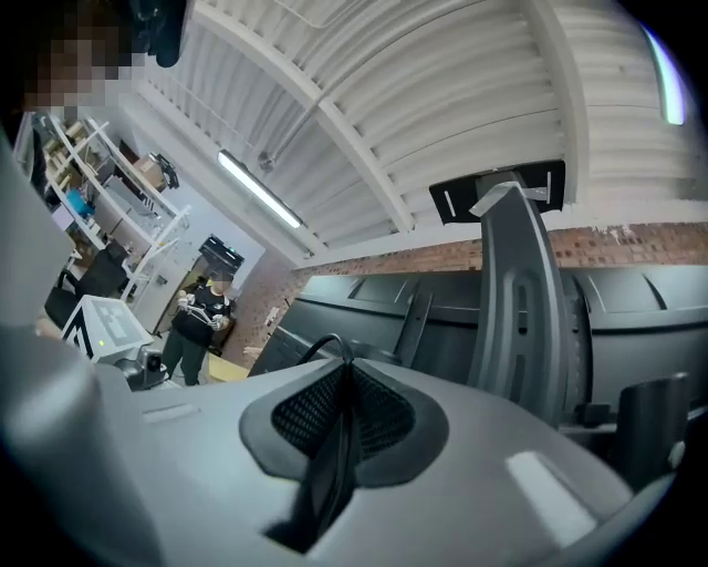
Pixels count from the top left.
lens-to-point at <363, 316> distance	340mm
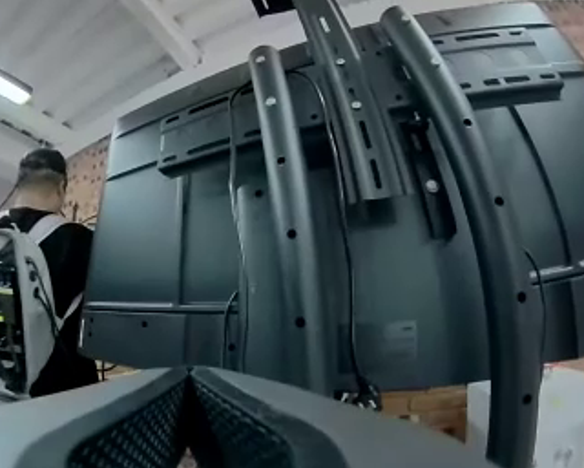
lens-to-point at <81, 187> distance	1510mm
